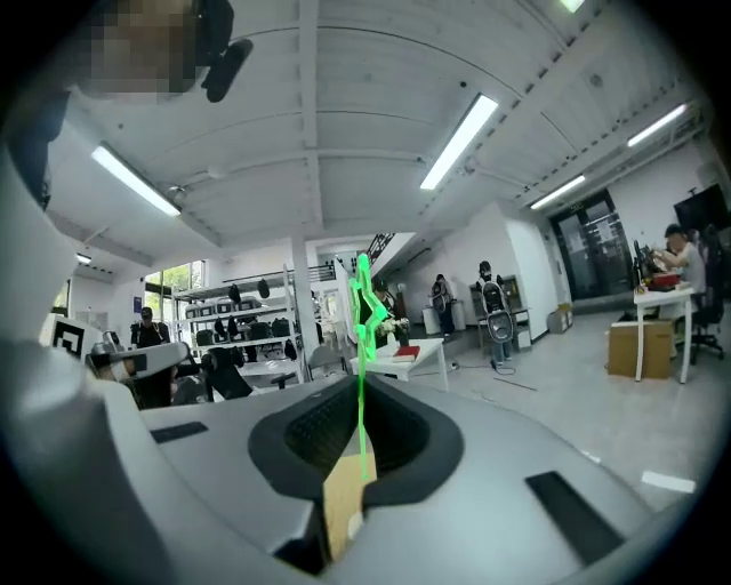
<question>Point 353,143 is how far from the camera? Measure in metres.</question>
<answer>Close to 1.51m.</answer>
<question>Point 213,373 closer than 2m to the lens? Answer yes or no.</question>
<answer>Yes.</answer>
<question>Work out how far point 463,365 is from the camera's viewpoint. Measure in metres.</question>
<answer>That's 2.52m.</answer>
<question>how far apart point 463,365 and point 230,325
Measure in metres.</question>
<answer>Somewhere around 3.58m.</answer>
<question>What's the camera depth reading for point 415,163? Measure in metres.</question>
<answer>It's 1.91m away.</answer>
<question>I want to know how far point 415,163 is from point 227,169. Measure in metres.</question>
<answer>Looks like 2.16m.</answer>
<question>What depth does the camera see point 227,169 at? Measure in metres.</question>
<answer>Approximately 1.20m.</answer>
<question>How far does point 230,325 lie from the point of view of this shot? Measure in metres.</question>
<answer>1.94m, roughly.</answer>
